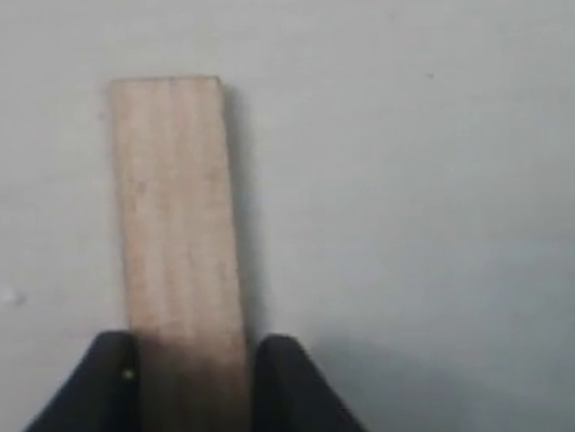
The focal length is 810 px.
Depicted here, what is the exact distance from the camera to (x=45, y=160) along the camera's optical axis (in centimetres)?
12.6

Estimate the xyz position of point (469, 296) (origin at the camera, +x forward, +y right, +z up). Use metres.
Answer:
(0.144, 0.031, -0.014)

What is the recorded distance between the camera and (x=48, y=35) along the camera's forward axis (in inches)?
5.03

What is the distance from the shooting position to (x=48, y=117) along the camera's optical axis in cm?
12.7

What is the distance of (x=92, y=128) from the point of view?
0.422ft

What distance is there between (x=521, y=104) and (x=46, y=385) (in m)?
0.095

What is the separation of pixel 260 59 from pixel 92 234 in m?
0.041

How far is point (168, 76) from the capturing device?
133mm

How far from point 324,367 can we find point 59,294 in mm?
45

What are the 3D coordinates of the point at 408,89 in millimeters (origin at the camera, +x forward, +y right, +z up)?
(145, 21, 22)

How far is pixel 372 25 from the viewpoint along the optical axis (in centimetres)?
14.4

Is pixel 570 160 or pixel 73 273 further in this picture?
pixel 570 160

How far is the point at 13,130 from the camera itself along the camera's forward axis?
0.125 meters

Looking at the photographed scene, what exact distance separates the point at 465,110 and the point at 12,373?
0.089 meters

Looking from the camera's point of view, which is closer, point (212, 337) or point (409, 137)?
point (212, 337)

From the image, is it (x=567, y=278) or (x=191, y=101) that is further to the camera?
(x=567, y=278)

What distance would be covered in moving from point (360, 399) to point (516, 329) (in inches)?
1.20

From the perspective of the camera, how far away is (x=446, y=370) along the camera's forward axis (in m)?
0.142

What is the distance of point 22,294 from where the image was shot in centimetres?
12.4

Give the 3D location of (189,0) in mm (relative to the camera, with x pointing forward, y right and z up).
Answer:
(135, -16, 36)

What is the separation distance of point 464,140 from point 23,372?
8.4 cm
